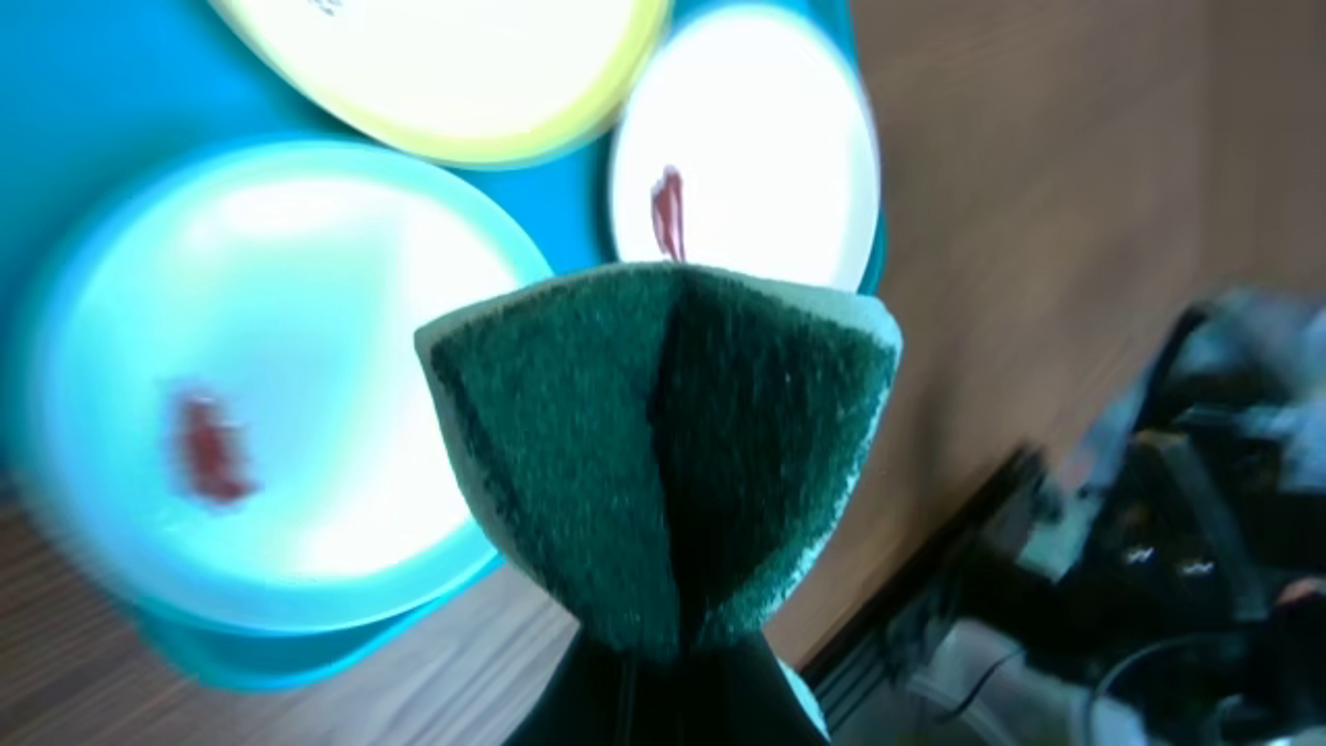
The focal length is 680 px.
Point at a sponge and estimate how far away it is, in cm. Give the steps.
Position in the image: (664, 456)
Endpoints: (474, 512), (894, 382)
Size in the image = √((894 - 474)² + (512 - 382)²) = 440 px
Physical size ≈ 4.6 cm
Distance = focal length × physical size / size in the image = 680 × 4.6 / 440 = 7.1 cm
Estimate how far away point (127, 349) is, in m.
0.223
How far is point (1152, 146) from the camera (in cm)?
64.6
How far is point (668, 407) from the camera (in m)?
0.074
